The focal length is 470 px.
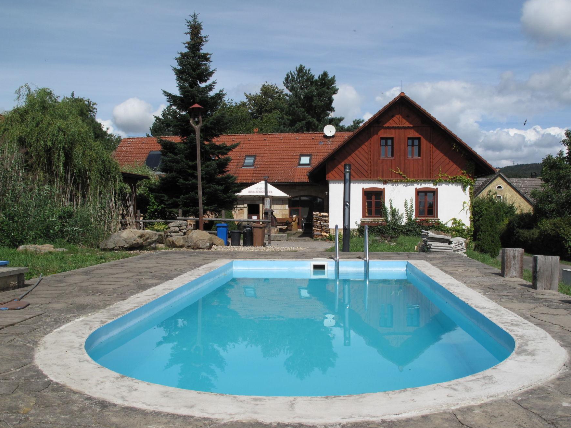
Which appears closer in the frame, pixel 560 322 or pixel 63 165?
pixel 560 322

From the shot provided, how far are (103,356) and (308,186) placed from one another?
19960mm

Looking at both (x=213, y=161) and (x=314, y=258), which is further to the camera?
(x=213, y=161)

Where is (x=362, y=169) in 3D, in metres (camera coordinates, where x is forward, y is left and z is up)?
(20.74, -3.35, 1.93)

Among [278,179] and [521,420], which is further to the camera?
[278,179]

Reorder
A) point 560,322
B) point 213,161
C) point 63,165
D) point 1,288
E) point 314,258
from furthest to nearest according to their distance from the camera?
1. point 213,161
2. point 63,165
3. point 314,258
4. point 1,288
5. point 560,322

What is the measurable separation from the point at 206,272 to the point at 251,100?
46111 millimetres

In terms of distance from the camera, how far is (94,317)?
5.20 m

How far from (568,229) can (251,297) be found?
2164cm

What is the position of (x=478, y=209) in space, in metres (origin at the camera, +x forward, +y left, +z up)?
(20.60, -8.37, 0.20)

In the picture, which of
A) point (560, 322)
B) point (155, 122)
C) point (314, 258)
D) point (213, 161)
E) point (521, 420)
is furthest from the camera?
point (155, 122)

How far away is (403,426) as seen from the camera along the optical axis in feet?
8.50

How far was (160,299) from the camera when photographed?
656 centimetres

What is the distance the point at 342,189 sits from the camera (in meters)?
20.4

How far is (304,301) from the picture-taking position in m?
8.36

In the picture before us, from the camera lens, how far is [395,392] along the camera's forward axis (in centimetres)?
316

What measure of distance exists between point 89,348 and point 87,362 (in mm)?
889

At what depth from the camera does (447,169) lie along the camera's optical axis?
2042 centimetres

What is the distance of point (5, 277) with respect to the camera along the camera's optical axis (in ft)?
21.2

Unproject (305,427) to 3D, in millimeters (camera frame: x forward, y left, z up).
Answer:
(2574, -110, -1176)

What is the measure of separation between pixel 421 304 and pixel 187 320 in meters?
3.91

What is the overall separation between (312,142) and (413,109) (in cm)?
722

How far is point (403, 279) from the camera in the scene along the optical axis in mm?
10855
